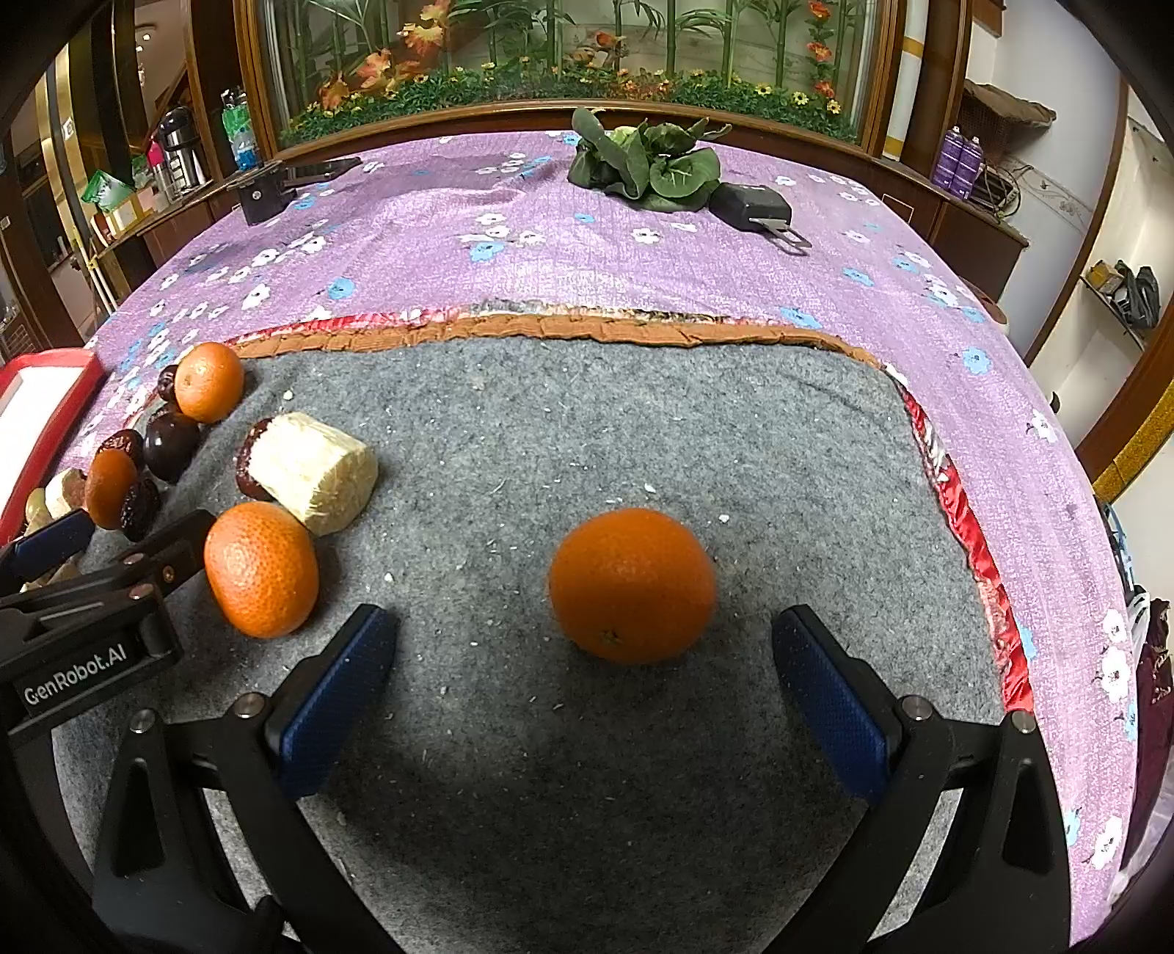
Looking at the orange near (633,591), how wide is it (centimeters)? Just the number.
3.4
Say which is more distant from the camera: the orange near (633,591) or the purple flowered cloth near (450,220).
purple flowered cloth
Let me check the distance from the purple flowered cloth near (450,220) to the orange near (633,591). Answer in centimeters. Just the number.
29.4
